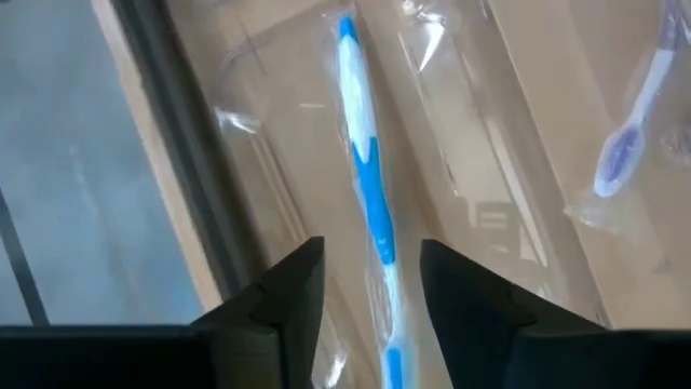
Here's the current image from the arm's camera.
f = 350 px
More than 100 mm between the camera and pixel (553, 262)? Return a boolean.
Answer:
true
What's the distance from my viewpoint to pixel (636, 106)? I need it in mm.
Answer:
~155 mm
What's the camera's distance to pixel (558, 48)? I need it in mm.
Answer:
~162 mm
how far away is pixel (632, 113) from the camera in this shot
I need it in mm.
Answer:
~156 mm
